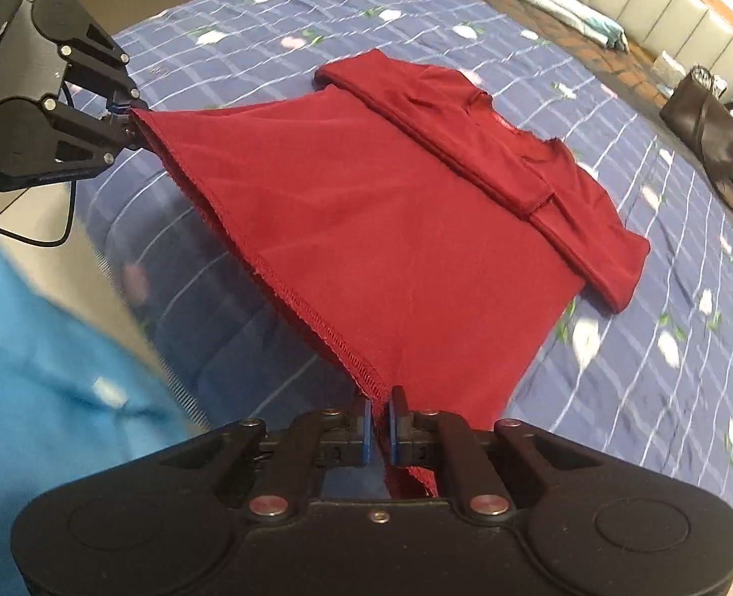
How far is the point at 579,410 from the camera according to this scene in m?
0.32

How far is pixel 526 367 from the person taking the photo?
32.2cm

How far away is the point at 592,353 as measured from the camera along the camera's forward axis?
0.35 m

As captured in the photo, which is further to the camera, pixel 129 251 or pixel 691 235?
pixel 691 235

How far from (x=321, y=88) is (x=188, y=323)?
0.37m

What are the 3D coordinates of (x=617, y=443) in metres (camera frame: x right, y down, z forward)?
(0.264, 0.153, 0.312)

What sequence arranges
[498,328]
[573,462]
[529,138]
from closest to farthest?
[573,462]
[498,328]
[529,138]

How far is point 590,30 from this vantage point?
0.93 meters

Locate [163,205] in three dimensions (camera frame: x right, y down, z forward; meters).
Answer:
(-0.217, -0.100, 0.351)

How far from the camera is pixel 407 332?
1.030 ft

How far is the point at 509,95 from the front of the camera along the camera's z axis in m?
0.55

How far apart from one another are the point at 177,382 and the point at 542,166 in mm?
499

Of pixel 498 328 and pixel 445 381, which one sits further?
pixel 498 328

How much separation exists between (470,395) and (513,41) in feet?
2.58

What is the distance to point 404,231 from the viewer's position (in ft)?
1.15

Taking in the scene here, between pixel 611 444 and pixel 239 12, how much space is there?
3.059 feet

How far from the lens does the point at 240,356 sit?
0.31 metres

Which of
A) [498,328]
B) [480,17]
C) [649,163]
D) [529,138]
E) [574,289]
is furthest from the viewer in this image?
[480,17]

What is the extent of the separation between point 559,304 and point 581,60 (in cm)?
95.0

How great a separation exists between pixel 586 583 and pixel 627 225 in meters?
0.58

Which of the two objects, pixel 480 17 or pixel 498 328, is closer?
pixel 498 328

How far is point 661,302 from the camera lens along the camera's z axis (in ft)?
1.33

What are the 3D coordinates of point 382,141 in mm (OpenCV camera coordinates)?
(17, -177, 400)
